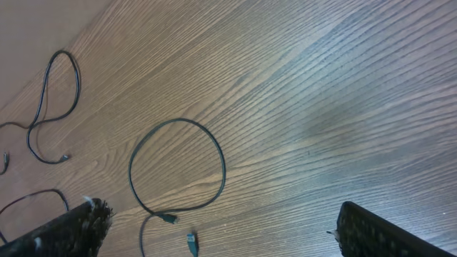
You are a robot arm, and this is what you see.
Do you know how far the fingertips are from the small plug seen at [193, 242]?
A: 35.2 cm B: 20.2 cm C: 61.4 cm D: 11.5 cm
A: 35.2 cm

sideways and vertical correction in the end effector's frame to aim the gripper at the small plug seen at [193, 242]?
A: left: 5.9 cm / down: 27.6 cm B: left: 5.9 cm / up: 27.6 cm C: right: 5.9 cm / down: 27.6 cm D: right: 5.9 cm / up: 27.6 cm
A: left: 5.9 cm / down: 27.6 cm

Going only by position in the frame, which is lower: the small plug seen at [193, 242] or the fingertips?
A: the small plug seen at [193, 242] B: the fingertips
A: the small plug seen at [193, 242]

